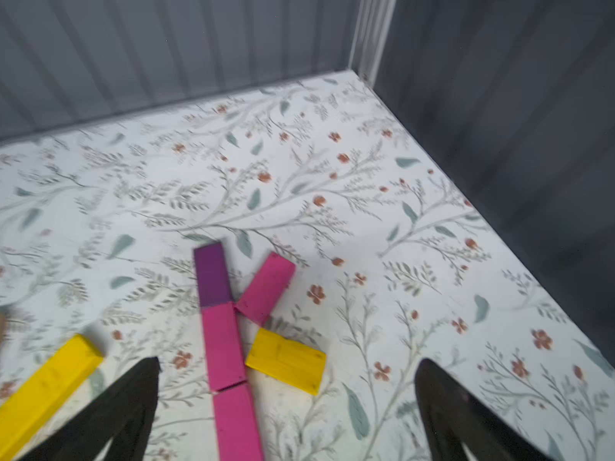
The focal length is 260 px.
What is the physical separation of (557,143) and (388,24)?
0.281 m

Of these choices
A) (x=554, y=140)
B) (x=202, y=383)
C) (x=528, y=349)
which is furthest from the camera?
(x=554, y=140)

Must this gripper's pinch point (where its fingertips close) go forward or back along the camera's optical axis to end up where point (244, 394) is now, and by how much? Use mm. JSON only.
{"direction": "forward", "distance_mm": 98}

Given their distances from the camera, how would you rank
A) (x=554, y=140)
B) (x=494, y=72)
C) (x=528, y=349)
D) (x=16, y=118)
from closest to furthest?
(x=528, y=349)
(x=554, y=140)
(x=494, y=72)
(x=16, y=118)

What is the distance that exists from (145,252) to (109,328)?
0.072 metres

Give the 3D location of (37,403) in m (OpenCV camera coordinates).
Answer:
(-0.204, 0.122, 0.181)

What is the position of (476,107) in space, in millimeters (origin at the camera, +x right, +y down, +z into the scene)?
(205, -140, 330)

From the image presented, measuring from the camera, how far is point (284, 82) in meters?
0.428

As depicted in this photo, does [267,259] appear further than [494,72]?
No

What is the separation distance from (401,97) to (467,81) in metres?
0.114

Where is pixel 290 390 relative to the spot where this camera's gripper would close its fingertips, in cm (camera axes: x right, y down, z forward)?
(-0.8, 7.1, 11.5)

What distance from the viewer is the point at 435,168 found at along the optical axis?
0.347 m

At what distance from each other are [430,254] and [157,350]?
0.277m

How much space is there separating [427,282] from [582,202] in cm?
16.2

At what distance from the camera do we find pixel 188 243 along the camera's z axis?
26.9 cm

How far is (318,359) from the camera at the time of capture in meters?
0.210

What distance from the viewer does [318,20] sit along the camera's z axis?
386 millimetres

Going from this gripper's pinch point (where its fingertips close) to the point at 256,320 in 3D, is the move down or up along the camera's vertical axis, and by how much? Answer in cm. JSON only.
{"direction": "down", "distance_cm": 2.3}

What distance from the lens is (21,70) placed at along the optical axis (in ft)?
0.961

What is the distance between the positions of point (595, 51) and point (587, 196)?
11.6 centimetres

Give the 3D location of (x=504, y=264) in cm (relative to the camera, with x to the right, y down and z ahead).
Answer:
(20.0, 3.3, 28.3)

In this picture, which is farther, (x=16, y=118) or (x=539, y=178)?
(x=16, y=118)

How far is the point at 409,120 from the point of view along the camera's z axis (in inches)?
16.84

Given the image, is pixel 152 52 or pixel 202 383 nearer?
pixel 202 383

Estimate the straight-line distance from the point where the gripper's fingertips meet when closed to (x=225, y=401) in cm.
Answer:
13.0

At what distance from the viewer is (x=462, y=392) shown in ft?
0.258

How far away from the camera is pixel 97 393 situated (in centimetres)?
19.8
